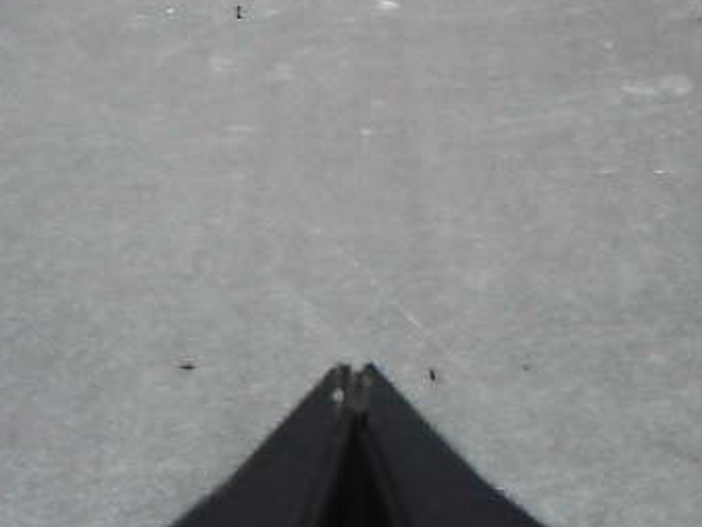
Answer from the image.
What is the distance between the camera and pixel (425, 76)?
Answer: Around 43.0 cm
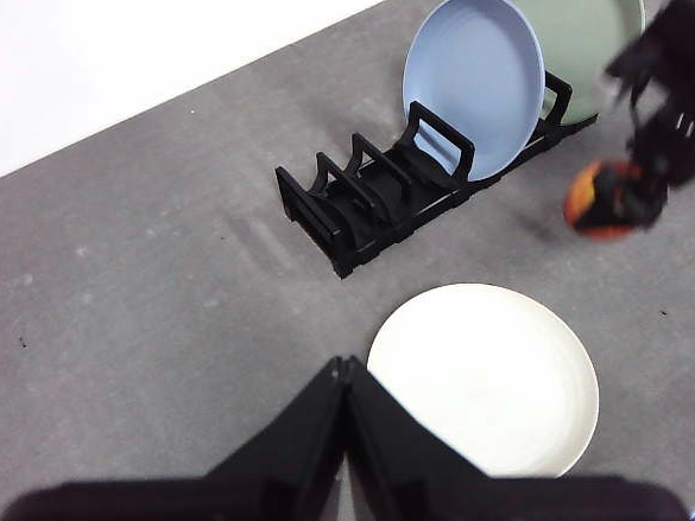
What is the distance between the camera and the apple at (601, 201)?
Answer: Around 47.7 cm
